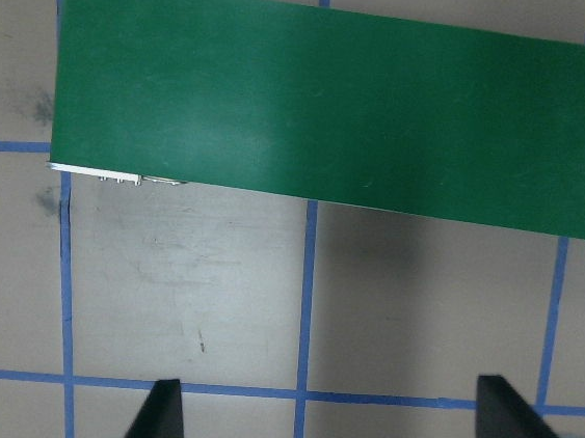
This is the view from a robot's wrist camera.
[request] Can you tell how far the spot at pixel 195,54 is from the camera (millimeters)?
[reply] 380 millimeters
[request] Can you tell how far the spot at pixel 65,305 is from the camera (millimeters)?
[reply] 490 millimeters
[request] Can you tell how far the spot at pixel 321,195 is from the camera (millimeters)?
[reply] 392 millimeters
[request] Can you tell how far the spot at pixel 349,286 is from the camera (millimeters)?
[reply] 479 millimeters
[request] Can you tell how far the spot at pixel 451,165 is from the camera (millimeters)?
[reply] 389 millimeters
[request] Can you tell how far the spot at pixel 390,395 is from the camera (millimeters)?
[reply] 496 millimeters
